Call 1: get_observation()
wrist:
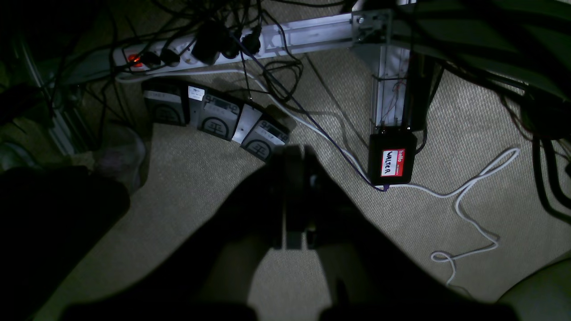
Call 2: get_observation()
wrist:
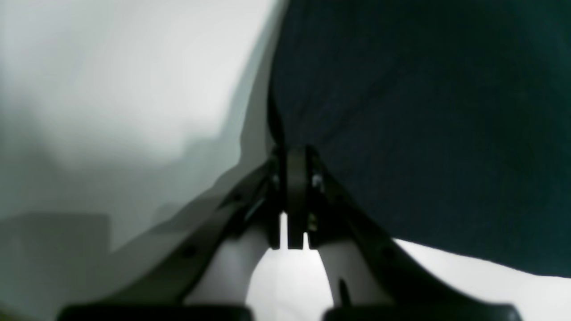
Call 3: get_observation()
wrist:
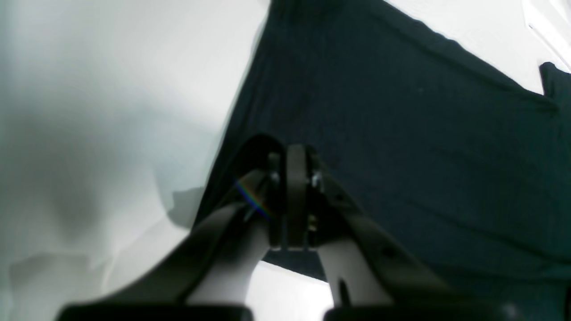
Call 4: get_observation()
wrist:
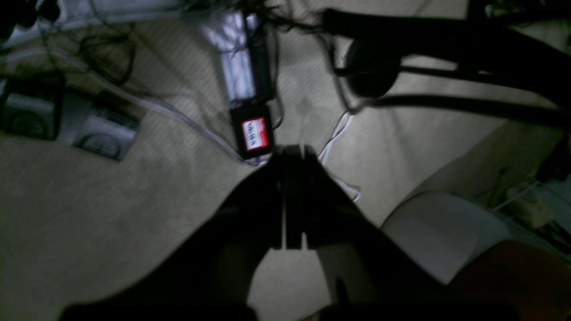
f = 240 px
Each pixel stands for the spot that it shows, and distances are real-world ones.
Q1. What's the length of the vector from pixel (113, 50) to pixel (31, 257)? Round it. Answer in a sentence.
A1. They're about 18 cm apart.

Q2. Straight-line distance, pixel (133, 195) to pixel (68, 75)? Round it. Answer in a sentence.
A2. They're about 10 cm apart.

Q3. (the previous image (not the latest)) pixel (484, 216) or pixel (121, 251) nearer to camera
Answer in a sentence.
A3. It looks like pixel (121, 251) is nearer.

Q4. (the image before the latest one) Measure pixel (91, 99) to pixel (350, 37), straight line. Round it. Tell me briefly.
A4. Around 26 cm, point to point.

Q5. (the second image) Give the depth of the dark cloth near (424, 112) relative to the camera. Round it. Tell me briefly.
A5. 14 cm, roughly.

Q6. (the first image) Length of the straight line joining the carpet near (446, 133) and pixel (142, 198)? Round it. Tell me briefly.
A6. Roughly 99 cm.

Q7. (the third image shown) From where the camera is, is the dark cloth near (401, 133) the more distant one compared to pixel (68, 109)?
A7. Yes

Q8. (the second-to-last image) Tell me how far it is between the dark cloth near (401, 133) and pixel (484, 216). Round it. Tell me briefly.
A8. About 13 cm apart.

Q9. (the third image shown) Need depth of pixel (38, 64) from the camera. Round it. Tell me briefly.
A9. Approximately 19 cm.

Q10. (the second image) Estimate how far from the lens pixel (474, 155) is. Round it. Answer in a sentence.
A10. The depth is 15 cm.

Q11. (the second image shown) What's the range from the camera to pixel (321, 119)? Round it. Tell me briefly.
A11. Depth: 13 cm.

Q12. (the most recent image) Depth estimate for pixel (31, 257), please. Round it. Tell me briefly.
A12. 19 cm, roughly.

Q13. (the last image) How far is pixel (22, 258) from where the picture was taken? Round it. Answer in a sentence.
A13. It's about 19 cm away.

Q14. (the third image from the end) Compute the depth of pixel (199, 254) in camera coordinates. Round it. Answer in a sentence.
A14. It's about 6 cm away.

